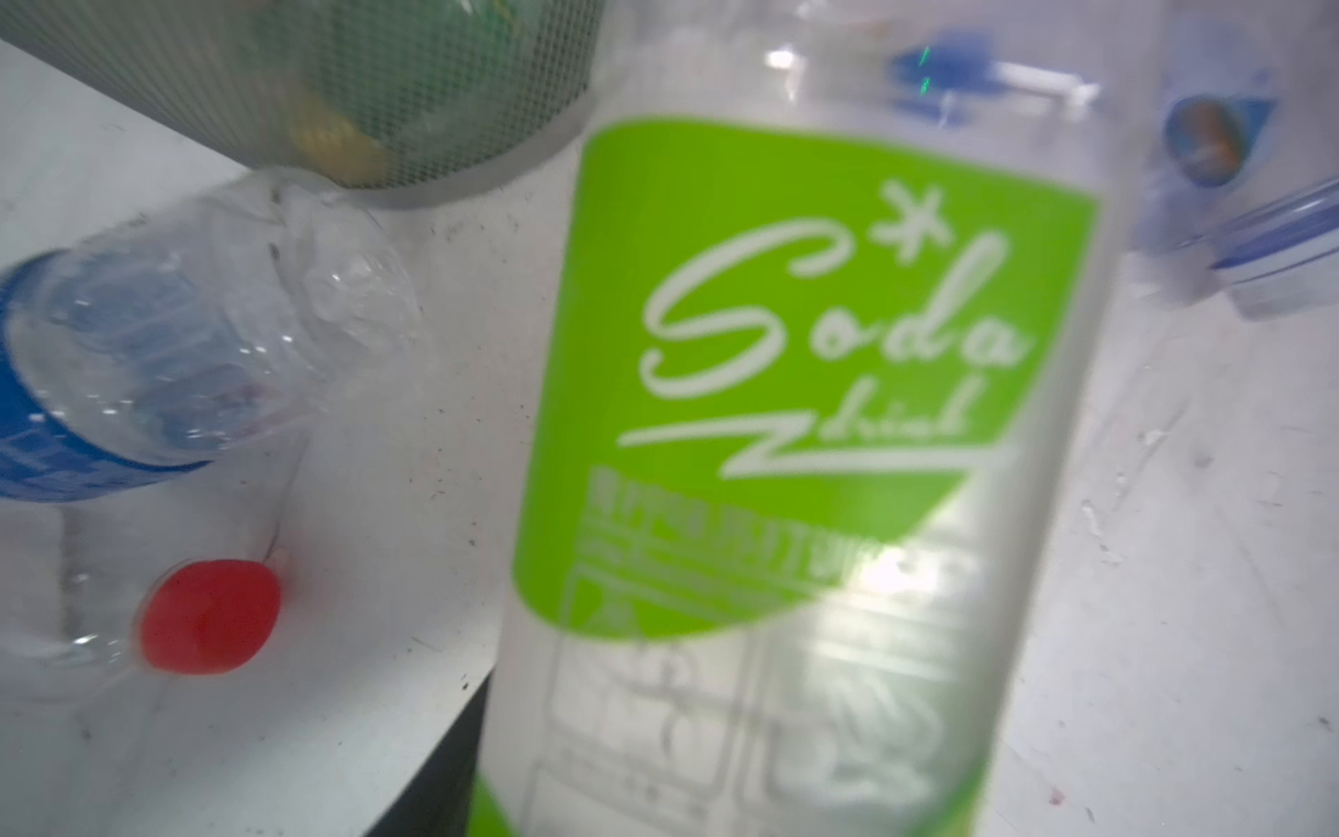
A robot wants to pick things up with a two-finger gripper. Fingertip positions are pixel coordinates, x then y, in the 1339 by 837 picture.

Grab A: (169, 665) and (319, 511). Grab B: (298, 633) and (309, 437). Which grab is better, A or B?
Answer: A

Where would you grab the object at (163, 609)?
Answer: [[243, 698], [249, 502]]

